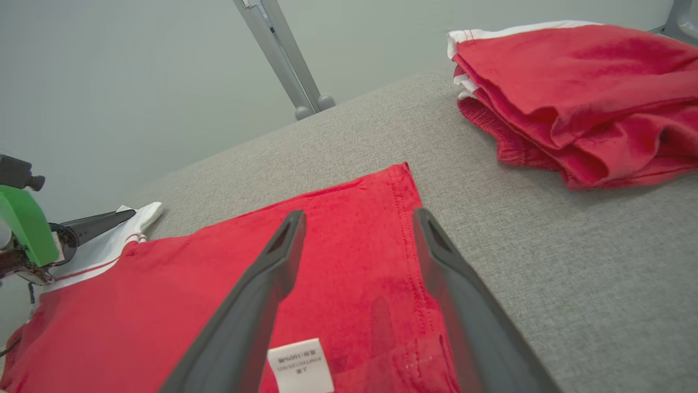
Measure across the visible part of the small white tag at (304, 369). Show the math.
Actual size ~ 2.6 cm
Endpoints: (275, 377), (327, 364)
Apparent size = sqrt((327 - 275)**2 + (377 - 364)**2) = 54 px
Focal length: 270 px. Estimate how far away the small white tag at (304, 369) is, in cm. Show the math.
Depth = focal length * actual size / apparent size = 270 * 2.6 / 54 = 13.0 cm
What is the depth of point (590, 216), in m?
0.15
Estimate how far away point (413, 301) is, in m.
0.15
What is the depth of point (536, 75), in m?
0.19
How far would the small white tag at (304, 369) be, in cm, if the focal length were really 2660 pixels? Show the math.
Depth = focal length * actual size / apparent size = 2660 * 2.6 / 54 = 128.1 cm
